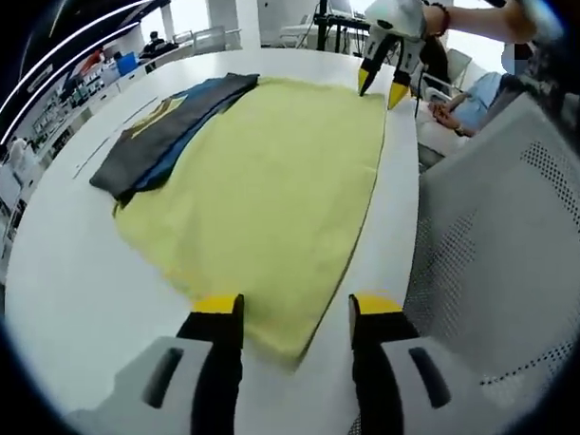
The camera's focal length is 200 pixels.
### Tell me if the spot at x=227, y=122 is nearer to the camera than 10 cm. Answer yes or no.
No.

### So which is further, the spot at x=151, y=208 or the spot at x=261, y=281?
The spot at x=151, y=208.

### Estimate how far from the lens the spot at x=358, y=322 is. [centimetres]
Approx. 8.2 cm.

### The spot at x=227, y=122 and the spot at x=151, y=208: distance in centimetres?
Approx. 14.8 cm.

